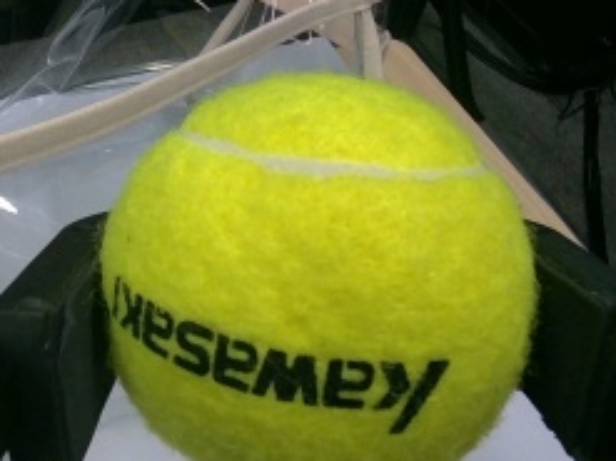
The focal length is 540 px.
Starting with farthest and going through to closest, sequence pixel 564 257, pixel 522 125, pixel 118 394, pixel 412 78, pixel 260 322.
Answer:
pixel 522 125
pixel 412 78
pixel 118 394
pixel 564 257
pixel 260 322

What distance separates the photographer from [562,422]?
8.3 cm

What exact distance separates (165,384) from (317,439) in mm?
21

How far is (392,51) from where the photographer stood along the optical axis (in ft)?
1.82

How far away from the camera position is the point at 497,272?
0.07 metres

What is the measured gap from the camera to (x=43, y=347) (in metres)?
0.07

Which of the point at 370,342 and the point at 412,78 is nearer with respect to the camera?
the point at 370,342

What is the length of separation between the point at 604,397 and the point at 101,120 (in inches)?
5.30

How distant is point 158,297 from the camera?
6.8 cm

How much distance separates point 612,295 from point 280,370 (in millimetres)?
46

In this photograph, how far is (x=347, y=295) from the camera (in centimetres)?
6.3

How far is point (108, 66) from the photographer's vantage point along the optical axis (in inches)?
16.52

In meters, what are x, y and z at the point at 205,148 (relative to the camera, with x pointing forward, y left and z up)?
(0.070, 0.013, 0.011)

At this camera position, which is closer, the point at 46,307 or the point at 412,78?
the point at 46,307

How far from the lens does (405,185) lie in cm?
6.7

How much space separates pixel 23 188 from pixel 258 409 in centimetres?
36.2

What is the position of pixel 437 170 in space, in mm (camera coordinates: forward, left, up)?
(71, -16, 8)

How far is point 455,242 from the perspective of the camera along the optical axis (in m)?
0.07

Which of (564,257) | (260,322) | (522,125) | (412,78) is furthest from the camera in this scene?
(522,125)

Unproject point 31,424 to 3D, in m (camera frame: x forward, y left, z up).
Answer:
(0.068, 0.036, -0.025)

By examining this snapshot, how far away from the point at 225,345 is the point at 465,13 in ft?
5.81

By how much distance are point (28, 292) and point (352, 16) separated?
219 mm

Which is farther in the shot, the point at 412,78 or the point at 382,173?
the point at 412,78
